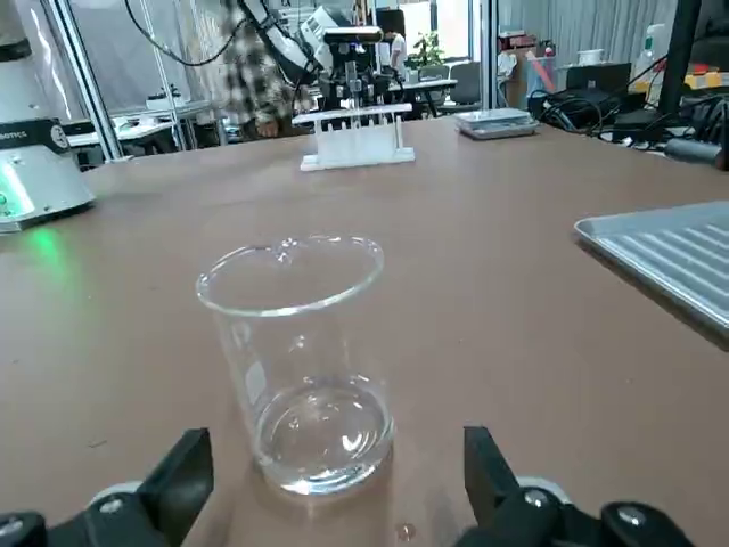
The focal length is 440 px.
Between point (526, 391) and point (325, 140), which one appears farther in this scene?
point (325, 140)

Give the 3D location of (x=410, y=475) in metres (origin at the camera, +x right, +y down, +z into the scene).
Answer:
(0.020, 0.092, 0.201)

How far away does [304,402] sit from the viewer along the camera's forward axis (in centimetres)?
23.6

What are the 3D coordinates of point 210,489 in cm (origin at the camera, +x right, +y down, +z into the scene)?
(-4.9, 6.8, 13.9)

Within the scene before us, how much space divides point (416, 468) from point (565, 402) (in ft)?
0.291

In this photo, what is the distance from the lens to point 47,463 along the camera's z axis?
0.232 metres

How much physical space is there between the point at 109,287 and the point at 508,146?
0.747m

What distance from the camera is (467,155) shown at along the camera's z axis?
2.758 feet

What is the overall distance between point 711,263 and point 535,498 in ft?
1.131

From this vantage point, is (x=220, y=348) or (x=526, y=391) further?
(x=220, y=348)

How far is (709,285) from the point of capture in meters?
0.315

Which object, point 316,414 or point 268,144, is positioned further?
point 268,144

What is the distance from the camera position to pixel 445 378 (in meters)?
0.259

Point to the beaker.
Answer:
(309, 388)

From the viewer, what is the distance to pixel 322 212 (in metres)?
0.597

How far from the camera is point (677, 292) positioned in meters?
0.295

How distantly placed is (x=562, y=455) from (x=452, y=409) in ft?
0.185

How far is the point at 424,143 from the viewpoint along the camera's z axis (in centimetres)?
101.4
